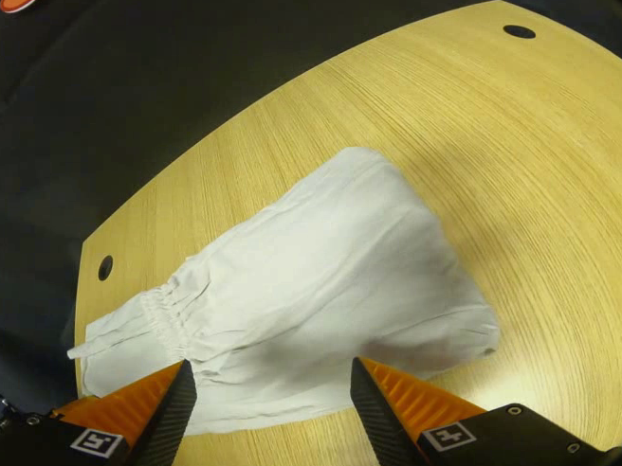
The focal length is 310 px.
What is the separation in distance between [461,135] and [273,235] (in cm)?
22.1

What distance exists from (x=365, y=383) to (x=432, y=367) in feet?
0.260

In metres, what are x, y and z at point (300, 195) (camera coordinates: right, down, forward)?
(-0.010, -0.041, 0.290)

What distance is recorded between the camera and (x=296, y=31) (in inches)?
14.02

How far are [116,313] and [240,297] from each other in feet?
0.894

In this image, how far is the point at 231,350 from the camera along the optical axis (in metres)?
0.243

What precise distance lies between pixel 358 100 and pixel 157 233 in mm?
370

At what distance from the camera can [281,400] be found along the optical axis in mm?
205

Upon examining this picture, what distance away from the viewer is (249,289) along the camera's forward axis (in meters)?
0.268

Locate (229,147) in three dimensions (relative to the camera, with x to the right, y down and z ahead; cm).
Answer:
(-12.2, -15.2, 44.1)

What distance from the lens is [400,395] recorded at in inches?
4.10

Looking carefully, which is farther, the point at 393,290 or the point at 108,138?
the point at 108,138

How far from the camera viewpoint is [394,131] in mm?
308

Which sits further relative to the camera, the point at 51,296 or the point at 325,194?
the point at 51,296

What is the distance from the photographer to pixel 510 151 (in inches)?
9.27

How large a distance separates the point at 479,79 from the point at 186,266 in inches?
16.95

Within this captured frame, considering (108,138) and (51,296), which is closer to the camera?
(108,138)

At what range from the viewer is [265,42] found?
1.171ft

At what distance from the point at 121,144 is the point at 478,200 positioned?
0.506 m

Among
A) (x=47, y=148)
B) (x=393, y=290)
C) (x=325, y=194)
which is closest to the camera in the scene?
(x=393, y=290)

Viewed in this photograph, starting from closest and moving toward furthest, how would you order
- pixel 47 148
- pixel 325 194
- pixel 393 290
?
pixel 393 290
pixel 325 194
pixel 47 148

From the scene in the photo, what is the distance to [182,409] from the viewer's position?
0.105 m

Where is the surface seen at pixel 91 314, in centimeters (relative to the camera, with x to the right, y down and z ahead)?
(-40.8, 17.9, 44.4)
